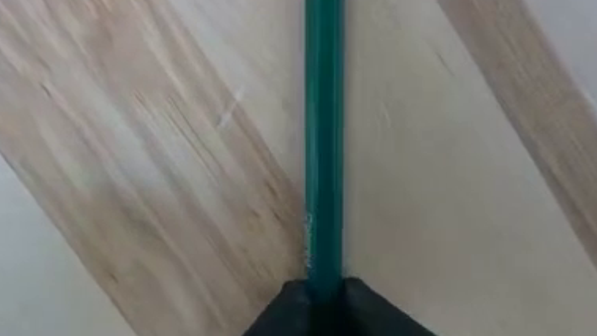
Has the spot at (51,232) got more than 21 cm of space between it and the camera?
No
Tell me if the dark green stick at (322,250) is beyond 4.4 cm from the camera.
Yes
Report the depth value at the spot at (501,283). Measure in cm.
9.7
